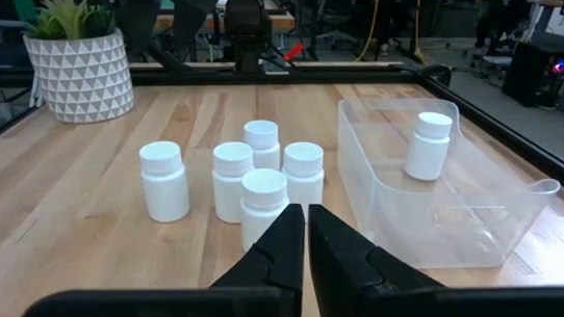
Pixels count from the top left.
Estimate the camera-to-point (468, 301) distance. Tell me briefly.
36 millimeters from the camera.
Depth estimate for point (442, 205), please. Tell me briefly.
Depth: 241 millimeters.
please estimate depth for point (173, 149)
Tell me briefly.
309 millimeters.
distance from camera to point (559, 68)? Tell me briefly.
About 3034 millimeters.
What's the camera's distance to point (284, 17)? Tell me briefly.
Close to 1684 millimeters.
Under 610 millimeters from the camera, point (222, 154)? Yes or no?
Yes.
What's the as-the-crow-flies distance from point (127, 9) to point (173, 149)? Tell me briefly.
About 125 millimeters.
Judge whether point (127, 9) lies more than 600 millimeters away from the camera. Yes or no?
No.
